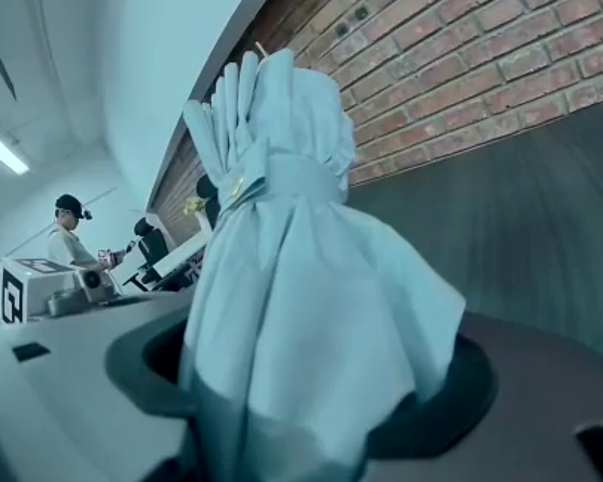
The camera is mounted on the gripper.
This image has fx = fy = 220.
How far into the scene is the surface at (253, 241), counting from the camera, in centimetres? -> 8.8 cm.
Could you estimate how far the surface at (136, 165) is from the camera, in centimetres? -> 225.7 cm.
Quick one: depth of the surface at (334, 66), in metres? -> 0.523 m.
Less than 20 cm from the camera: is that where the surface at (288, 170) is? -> Yes.
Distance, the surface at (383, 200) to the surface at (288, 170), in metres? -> 0.520 m.
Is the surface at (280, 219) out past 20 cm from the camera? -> No.
